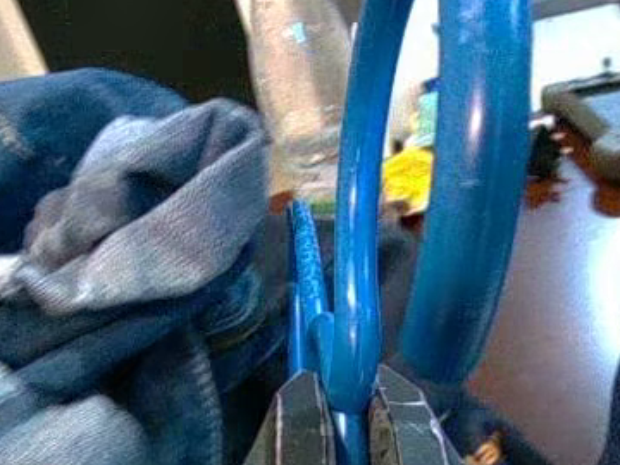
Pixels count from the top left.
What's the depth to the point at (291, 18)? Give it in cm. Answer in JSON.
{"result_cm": 45.7}
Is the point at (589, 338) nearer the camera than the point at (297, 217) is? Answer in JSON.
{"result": false}
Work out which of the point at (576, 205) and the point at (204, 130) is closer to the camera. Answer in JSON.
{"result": "point at (204, 130)"}
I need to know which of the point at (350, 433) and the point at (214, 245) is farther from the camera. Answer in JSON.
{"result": "point at (214, 245)"}
